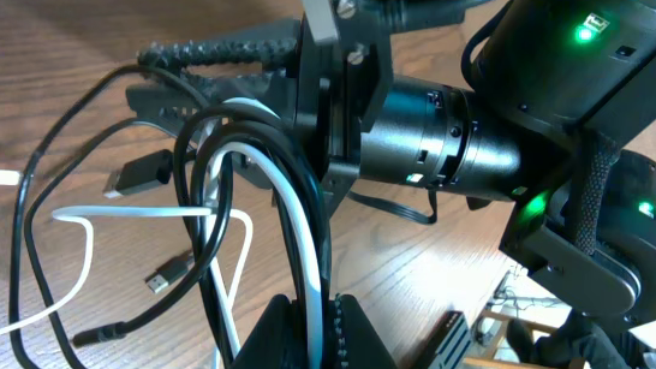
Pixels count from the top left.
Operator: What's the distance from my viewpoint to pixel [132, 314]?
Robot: Approx. 311 millimeters
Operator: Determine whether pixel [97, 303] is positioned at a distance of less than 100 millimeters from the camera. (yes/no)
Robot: No
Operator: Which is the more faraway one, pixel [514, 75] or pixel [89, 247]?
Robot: Pixel [89, 247]
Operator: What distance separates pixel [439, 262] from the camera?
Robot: Approx. 647 millimeters
